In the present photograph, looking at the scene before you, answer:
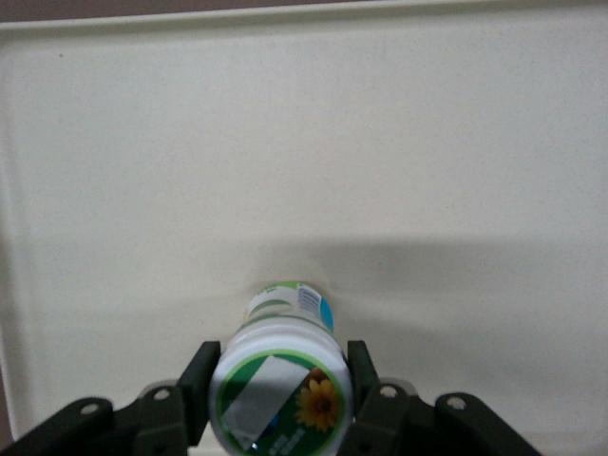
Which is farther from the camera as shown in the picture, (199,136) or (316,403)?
(199,136)

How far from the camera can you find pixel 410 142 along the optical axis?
0.205 metres

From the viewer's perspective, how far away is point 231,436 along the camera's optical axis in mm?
129

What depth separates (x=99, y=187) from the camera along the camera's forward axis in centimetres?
21.5

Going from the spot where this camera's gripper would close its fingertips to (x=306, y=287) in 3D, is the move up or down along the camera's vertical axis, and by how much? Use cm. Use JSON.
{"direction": "up", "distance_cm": 2.1}

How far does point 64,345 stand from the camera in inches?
9.05

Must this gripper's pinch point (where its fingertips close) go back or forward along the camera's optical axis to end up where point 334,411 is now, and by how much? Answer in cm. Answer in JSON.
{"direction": "back", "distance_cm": 2.4}

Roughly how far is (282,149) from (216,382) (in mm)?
129

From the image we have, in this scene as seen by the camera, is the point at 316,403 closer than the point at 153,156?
Yes

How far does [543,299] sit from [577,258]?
3.0 cm

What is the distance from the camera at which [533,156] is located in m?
0.204

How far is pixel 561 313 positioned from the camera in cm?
21.6

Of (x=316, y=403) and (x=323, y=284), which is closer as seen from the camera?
(x=316, y=403)

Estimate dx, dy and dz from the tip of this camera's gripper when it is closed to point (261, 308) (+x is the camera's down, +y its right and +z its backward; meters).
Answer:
(-0.016, -0.012, -0.019)

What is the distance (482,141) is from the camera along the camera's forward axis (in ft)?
0.669

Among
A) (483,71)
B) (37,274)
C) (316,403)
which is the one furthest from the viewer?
(37,274)

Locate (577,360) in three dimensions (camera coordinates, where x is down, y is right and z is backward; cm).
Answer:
(8.0, 16.2, -21.9)

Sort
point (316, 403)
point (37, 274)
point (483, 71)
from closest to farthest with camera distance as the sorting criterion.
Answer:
1. point (316, 403)
2. point (483, 71)
3. point (37, 274)

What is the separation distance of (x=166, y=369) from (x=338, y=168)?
16.4 centimetres

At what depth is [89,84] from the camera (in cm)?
20.7

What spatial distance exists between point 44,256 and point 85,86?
0.345 ft

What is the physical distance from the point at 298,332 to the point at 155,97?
0.158 m

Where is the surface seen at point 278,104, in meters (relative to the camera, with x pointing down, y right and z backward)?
(-0.069, -0.017, -0.205)

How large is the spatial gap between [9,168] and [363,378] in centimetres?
23.4

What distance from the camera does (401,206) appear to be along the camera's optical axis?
21.1cm

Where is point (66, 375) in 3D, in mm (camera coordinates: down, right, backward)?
(95, -155, -233)

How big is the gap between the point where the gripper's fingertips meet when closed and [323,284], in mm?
70
